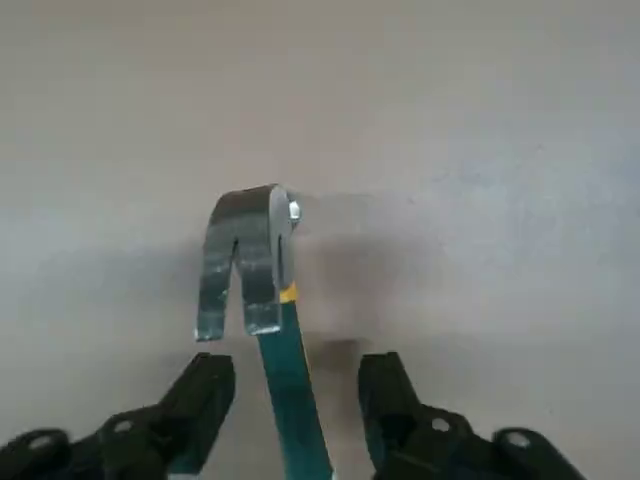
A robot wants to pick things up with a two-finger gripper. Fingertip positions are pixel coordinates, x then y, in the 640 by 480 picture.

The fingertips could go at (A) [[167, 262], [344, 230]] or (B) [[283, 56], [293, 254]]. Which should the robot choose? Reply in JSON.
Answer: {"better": "A", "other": "finger_hits_object"}

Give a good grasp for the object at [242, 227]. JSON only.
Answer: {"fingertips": [[194, 260], [319, 248]]}

